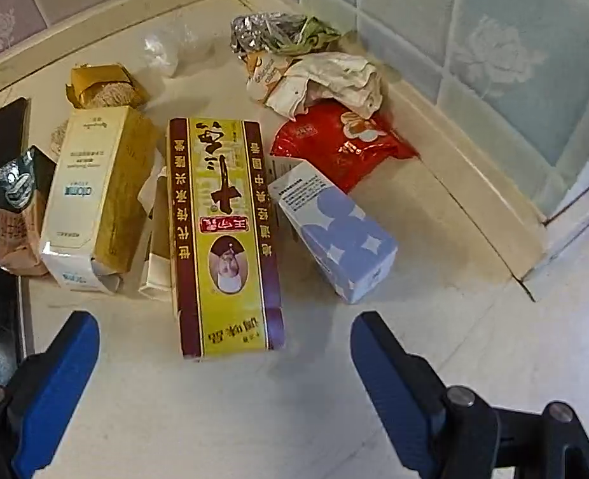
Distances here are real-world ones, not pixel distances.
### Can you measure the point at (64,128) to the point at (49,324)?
The vector from the point at (64,128) to the point at (49,324) has a length of 21.1 centimeters.

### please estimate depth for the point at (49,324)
Relative to the camera, the point at (49,324) sits at a depth of 23.3 centimeters.

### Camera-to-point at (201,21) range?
Measured from the camera, the point at (201,21) is 42.8 centimeters away.

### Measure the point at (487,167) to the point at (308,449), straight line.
The point at (308,449) lies at a distance from the point at (487,167) of about 19.3 centimeters.

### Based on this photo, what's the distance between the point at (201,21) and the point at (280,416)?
The real-world distance between the point at (201,21) and the point at (280,416) is approximately 44.9 centimeters.

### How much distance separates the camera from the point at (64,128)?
The point at (64,128) sits 33.3 centimeters from the camera.

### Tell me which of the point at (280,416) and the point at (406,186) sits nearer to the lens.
In this photo, of the point at (280,416) and the point at (406,186), the one closer to the camera is the point at (280,416).

